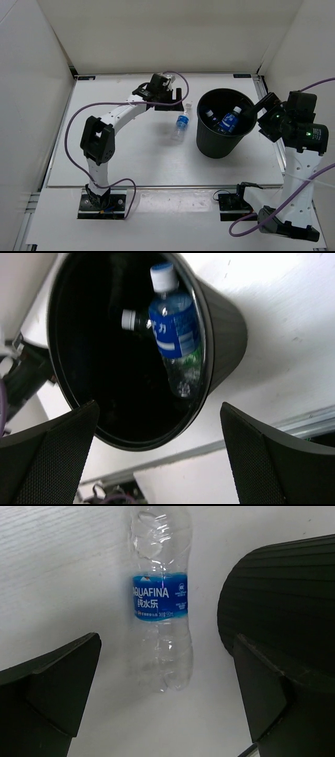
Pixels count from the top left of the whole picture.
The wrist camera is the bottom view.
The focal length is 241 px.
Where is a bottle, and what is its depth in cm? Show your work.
Pixel: (160, 585)
Endpoints: (133, 577), (187, 577)
Apparent size = 187 - 133 = 54 px
Real size ~ 5.2 cm
Depth = focal length * real size / apparent size = 241 * 5.2 / 54 = 23.2 cm
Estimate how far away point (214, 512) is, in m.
0.293
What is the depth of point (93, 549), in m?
0.244
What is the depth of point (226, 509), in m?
0.300
